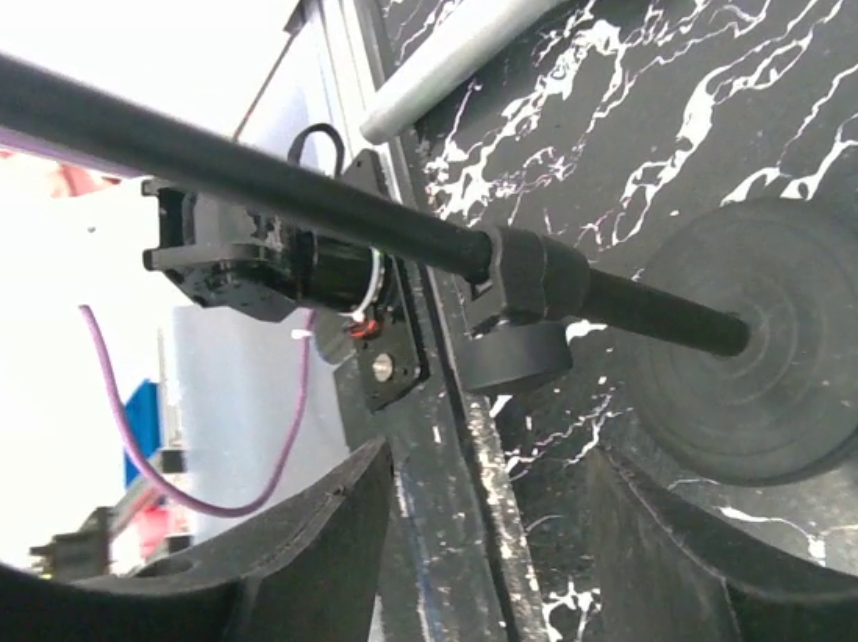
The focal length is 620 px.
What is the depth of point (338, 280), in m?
0.417
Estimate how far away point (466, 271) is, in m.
0.148
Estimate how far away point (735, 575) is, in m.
0.070
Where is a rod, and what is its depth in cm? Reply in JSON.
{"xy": [41, 105], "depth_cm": 9.1}
